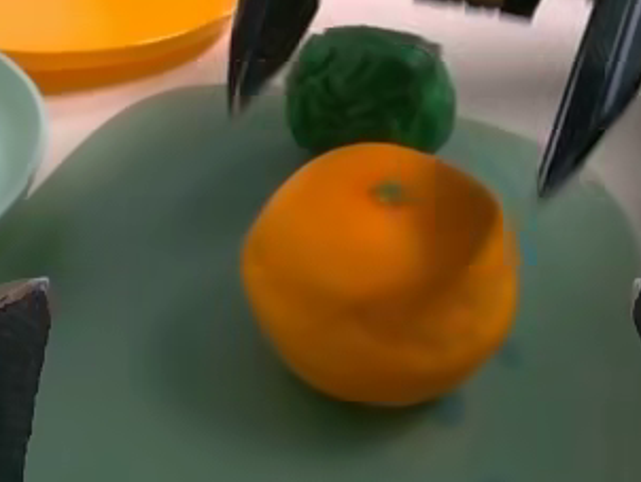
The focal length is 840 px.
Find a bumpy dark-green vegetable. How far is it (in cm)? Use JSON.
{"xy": [368, 90], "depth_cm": 29.7}
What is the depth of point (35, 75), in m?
0.372
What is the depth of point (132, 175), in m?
0.319
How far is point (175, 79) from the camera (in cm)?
38.2
